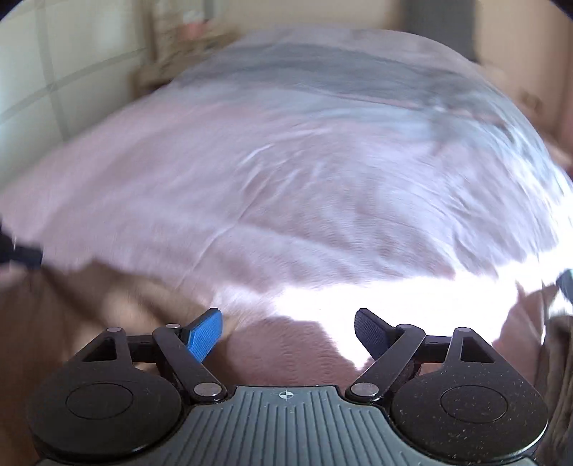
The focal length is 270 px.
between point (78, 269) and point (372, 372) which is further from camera point (78, 269)
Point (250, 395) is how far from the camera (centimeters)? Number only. 5.6
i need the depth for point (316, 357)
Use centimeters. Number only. 16.5
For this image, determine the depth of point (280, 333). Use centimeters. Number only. 17.8
